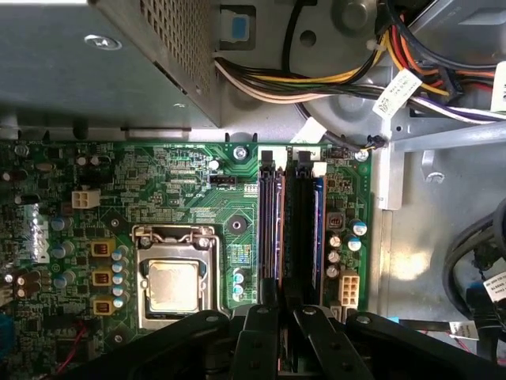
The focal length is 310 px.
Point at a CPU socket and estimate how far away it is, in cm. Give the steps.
Location: (176, 256)
Edge pixels: (136, 278), (219, 274)
Apparent span = sqrt((219 - 136)^2 + (278 - 274)^2) = 83 px
Physical span: about 5.1 cm
Distance from the camera = focal length * physical span / apparent span = 310 * 5.1 / 83 = 19.0 cm
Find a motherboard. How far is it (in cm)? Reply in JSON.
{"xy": [127, 237], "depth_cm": 19.2}
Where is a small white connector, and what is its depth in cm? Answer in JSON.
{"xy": [84, 199], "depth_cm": 18.2}
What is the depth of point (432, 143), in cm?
14.6
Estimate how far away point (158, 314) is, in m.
0.192
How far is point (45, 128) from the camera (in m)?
0.192
